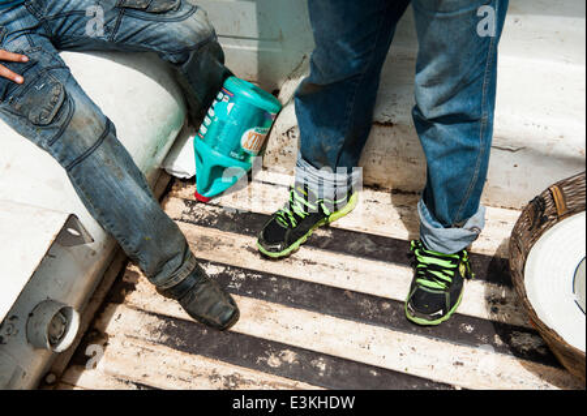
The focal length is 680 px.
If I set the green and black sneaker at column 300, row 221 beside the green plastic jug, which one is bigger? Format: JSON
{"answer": "green plastic jug"}
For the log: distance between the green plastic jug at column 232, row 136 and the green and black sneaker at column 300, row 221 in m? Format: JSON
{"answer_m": 0.26}
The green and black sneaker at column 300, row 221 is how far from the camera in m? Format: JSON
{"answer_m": 1.60}
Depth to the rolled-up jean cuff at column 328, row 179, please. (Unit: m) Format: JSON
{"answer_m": 1.54}
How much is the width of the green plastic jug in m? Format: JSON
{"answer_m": 0.16}
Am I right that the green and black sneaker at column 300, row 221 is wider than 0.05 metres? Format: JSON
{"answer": true}
